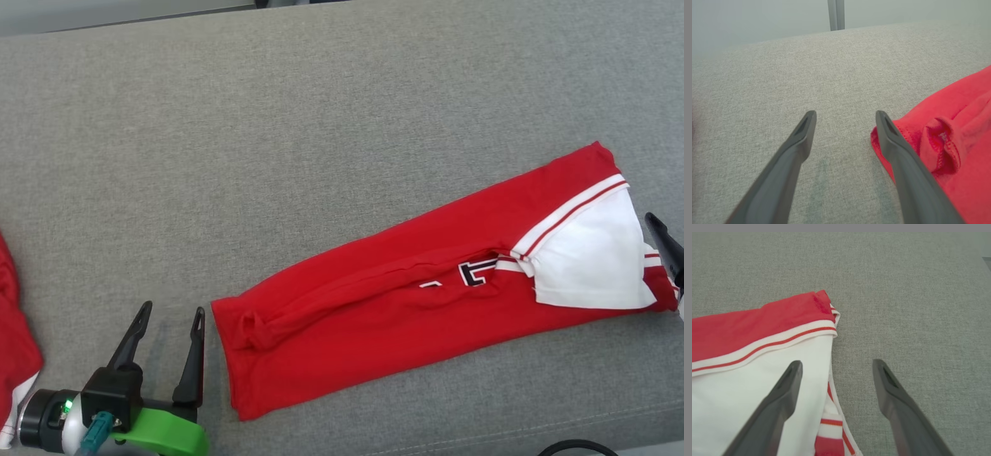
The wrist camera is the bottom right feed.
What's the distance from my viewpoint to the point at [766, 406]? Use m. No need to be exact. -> 0.07 meters.
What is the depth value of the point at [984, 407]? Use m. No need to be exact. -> 0.16 meters.
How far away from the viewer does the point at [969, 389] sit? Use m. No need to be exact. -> 0.17 meters.
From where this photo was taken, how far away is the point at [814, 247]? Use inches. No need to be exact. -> 10 inches.
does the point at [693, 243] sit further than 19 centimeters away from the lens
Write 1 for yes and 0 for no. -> 1
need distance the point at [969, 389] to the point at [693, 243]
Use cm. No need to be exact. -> 40 centimeters.
